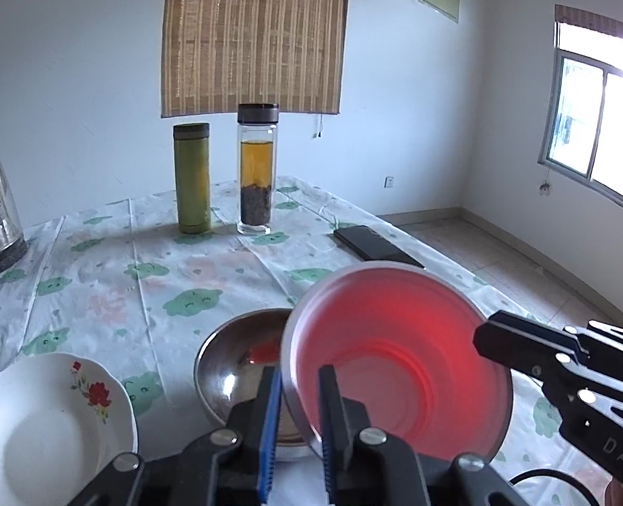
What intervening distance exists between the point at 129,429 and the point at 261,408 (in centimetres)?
14.5

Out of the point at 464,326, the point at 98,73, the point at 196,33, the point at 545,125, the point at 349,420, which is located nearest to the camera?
the point at 349,420

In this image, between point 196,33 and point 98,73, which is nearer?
point 98,73

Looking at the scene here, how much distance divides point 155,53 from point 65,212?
3.313 ft

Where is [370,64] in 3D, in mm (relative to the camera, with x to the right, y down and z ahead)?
(434, -1398, 2035)

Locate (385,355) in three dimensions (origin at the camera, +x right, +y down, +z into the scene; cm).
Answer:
(4.3, 5.8, 17.5)

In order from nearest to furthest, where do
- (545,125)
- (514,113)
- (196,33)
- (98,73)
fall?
(98,73), (196,33), (545,125), (514,113)

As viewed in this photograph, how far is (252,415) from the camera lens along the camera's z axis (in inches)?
3.33

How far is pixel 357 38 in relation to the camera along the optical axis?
1.89 m

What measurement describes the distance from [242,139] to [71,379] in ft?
1.34

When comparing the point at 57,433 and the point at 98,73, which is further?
the point at 98,73

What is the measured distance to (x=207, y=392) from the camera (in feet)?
0.64

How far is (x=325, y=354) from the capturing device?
16.2 cm

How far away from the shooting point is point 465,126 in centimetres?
280.0

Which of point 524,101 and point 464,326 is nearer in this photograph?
point 464,326

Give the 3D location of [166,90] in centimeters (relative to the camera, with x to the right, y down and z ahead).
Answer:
(-78.9, -94.3, 150.1)

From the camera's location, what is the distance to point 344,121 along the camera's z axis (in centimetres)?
215.4

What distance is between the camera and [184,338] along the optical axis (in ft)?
0.99

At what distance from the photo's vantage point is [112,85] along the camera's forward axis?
128.8 centimetres

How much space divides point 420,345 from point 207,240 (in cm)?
41.3

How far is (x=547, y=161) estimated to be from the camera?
234.0cm

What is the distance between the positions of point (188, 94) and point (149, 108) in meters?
0.24

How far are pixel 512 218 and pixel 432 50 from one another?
1781 mm
